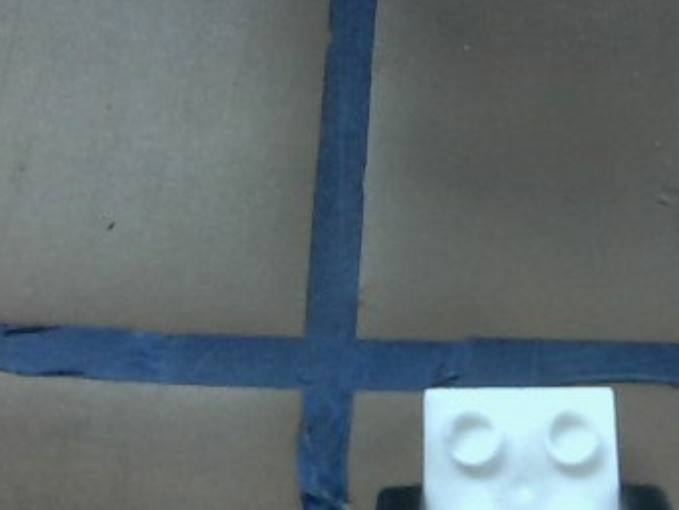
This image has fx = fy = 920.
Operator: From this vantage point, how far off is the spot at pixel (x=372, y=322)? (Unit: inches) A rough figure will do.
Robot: From the viewpoint of this photo, the spot at pixel (x=372, y=322) is 7 inches away.
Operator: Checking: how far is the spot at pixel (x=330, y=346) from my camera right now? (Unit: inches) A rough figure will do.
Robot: The spot at pixel (x=330, y=346) is at a depth of 7 inches.
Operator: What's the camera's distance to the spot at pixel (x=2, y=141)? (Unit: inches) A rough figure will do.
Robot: In camera coordinates, the spot at pixel (x=2, y=141) has a depth of 8 inches.
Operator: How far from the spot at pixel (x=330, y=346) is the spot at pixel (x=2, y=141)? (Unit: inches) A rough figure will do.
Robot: The distance separating the spot at pixel (x=2, y=141) and the spot at pixel (x=330, y=346) is roughly 3 inches.
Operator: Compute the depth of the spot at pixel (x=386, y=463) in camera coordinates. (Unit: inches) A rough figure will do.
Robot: In camera coordinates, the spot at pixel (x=386, y=463) has a depth of 7 inches.
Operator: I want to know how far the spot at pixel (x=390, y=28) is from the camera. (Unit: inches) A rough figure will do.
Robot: The spot at pixel (x=390, y=28) sits 8 inches from the camera.
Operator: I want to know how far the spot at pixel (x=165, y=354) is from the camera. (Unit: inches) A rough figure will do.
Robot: The spot at pixel (x=165, y=354) has a depth from the camera of 7 inches.
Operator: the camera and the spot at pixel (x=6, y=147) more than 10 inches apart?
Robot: No
